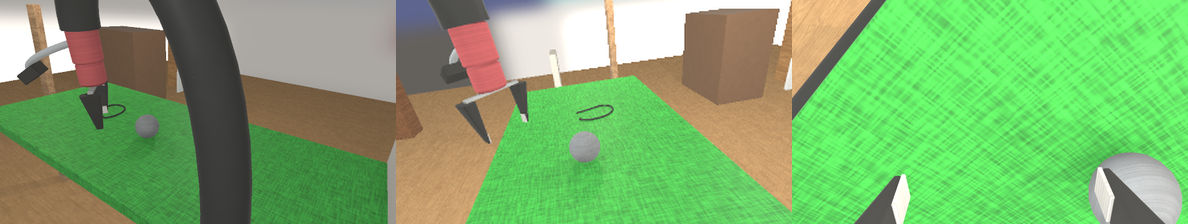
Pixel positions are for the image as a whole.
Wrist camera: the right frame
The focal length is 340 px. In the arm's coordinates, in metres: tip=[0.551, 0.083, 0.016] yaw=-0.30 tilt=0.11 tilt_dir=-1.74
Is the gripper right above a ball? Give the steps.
Ball: pixel (1143, 184)
Going straight down, the gripper lands at: (994, 68)
Gap right in the picture ≈ 0.099 m
Gap up in the picture ≈ -0.070 m
Picture right, in the arm's axes = (cos(yaw), sin(yaw)) = (cos(-0.30), sin(-0.30)) = (0.955, -0.296)
Picture up, in the arm's axes = (-sin(yaw), cos(yaw)) = (0.296, 0.955)
Move = gap right × picture right + gap up × picture up = 0.099 × (0.955, -0.296) + (-0.070) × (0.296, 0.955) = (0.074, -0.096) m
Target = tip + move = (0.551, 0.083) + (0.074, -0.096) = (0.625, -0.013) m
Length of the move = √(0.074² + (-0.096)²) = 0.121 m
Lined up (within 0.02 m)? 0.121 ≥ 0.02, so no
